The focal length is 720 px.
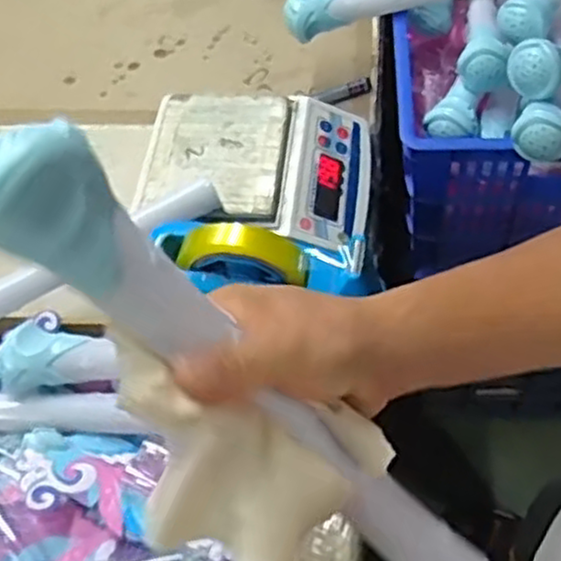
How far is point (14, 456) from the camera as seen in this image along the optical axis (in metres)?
0.63

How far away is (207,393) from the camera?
29.1 cm

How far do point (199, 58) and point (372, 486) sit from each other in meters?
0.66

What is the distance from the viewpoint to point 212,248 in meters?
0.61

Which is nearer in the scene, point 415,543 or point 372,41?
point 415,543

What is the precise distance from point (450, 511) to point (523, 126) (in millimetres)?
814

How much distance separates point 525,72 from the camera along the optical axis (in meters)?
0.61

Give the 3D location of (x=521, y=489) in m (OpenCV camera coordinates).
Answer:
(0.411, 0.349, 1.243)

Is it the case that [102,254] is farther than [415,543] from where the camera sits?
No

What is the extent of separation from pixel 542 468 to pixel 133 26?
958mm

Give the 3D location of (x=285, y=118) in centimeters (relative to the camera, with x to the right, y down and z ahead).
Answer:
(0.6, -16.6, 73.3)

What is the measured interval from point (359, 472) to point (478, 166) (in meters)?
0.44

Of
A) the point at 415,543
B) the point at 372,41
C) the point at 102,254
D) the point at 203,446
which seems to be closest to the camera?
the point at 102,254

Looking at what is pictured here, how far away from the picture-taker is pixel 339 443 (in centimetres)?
34.0

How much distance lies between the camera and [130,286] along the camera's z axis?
29.9 centimetres

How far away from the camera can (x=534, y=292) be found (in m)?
0.34

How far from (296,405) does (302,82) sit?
0.60 meters

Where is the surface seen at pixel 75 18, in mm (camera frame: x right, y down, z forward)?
(-259, -337, 943)

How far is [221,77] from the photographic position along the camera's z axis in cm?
86.9

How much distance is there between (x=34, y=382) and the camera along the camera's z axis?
634mm

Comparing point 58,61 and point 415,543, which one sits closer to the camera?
point 415,543

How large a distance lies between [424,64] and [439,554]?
585 millimetres

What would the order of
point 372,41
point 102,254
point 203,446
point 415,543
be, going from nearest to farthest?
point 102,254, point 203,446, point 415,543, point 372,41
